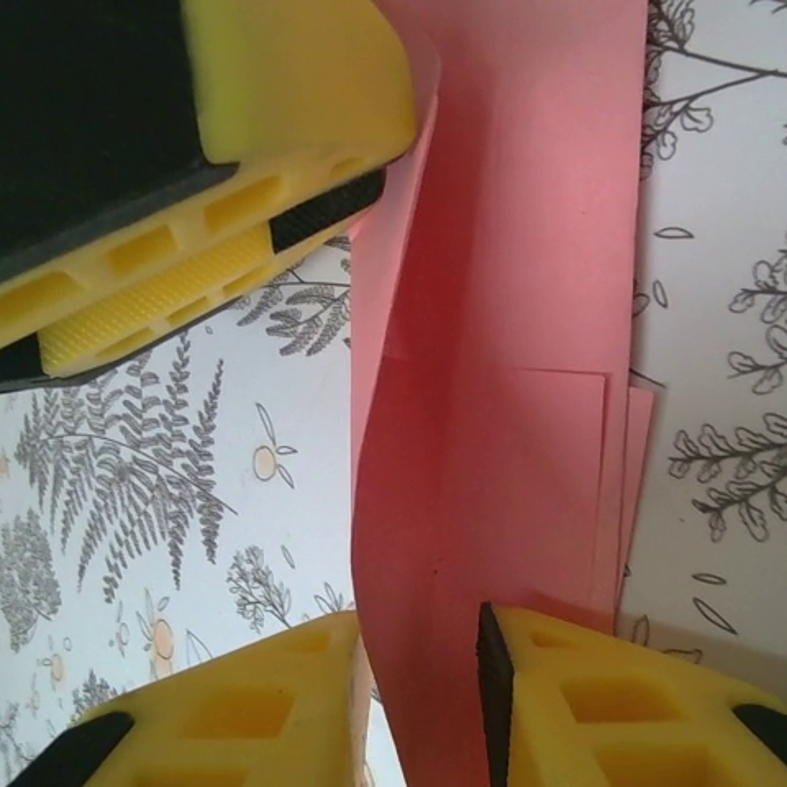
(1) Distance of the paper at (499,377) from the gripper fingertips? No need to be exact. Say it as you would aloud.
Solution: Four centimetres.
